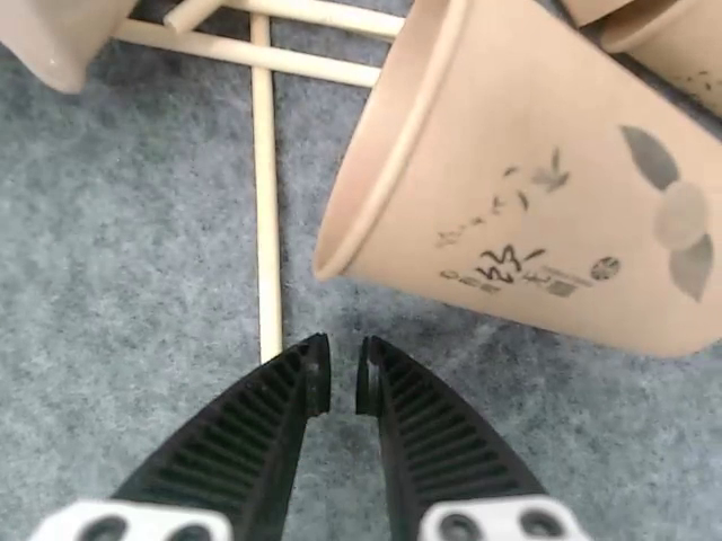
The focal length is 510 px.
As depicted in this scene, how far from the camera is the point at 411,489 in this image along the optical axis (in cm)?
8.1

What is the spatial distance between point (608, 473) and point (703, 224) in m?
0.086

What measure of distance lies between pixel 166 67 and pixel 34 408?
3.85 inches

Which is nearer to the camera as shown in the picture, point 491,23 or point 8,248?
point 491,23

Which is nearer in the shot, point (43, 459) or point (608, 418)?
point (43, 459)

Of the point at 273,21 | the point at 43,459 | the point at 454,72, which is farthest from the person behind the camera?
the point at 273,21

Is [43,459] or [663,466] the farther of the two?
[663,466]

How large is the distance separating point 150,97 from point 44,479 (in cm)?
10.4

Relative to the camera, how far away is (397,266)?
0.309ft

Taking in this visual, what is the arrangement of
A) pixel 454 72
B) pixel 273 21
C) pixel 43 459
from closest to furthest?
1. pixel 454 72
2. pixel 43 459
3. pixel 273 21

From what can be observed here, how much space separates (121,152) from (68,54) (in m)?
0.030

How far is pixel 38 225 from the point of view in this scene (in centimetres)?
13.4

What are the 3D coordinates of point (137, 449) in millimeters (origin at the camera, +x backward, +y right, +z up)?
(-132, -61, -46)

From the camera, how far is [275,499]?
0.088m

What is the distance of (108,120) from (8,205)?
3.4 centimetres

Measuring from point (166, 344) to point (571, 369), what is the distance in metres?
0.115

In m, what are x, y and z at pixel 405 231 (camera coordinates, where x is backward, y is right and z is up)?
(-0.087, 0.006, 0.007)

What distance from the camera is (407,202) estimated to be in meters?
0.083

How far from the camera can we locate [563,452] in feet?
0.484

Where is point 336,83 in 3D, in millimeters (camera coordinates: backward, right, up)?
(-151, -11, 56)

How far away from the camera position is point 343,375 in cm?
14.1

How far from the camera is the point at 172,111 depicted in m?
0.143

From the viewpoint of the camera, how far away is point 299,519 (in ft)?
0.438
